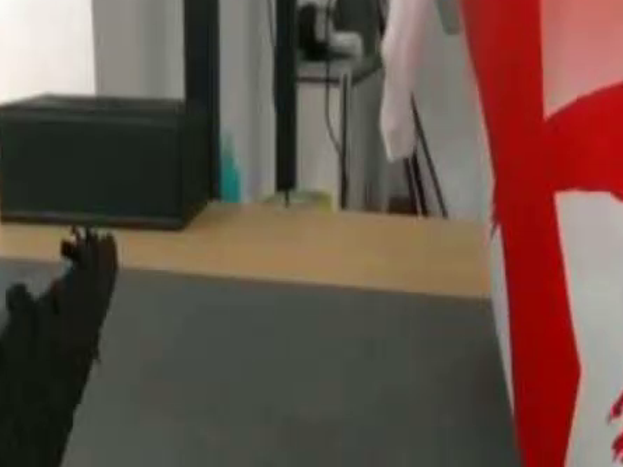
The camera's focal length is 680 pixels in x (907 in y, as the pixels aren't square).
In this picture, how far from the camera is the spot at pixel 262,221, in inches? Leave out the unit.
31.4

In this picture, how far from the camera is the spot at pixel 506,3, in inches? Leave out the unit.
9.4

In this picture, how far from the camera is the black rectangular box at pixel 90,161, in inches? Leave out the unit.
28.7

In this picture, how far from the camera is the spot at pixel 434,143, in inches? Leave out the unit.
116.9

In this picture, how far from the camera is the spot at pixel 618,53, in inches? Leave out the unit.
8.3

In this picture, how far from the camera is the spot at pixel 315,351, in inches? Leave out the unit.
19.5

